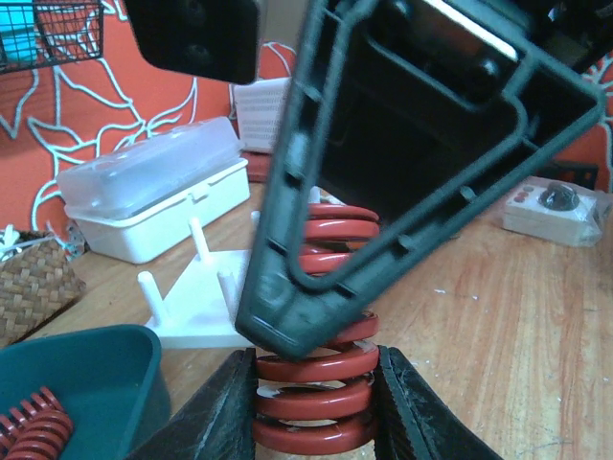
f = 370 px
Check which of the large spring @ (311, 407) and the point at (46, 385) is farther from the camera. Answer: the point at (46, 385)
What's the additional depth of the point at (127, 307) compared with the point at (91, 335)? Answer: 5.5 in
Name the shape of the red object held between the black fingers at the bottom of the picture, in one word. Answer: Spiral
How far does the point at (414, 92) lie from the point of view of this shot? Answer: 3.3 in
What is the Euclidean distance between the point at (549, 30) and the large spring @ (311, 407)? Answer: 3.9 in
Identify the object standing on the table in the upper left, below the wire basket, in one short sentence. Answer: It is a white plastic box with a translucent lid.
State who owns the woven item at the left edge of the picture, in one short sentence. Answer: I can't tell from the photo who owns the woven item.
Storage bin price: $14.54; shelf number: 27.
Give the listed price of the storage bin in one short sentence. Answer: The storage bin is listed at $14.54.
